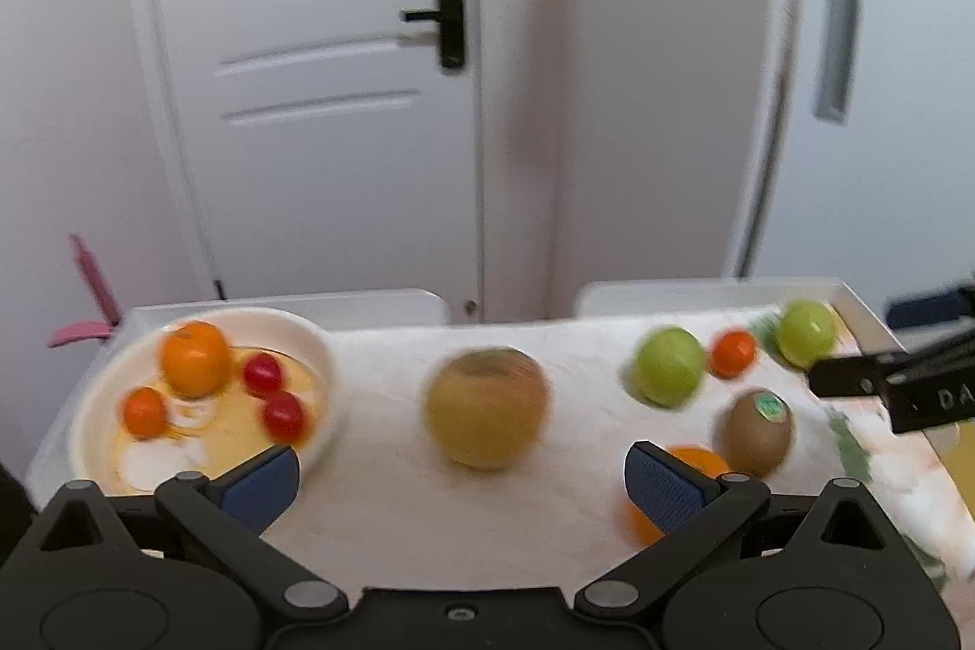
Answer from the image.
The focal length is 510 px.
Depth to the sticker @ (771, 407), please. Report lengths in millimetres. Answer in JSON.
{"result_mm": 278}
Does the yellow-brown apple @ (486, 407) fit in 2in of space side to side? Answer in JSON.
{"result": false}
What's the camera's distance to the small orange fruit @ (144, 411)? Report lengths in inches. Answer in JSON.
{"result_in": 11.6}
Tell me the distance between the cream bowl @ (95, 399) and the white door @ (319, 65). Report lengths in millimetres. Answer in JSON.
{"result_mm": 993}
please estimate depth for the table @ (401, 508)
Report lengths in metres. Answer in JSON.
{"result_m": 0.280}
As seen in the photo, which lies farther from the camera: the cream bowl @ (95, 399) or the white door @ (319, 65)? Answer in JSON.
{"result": "white door"}
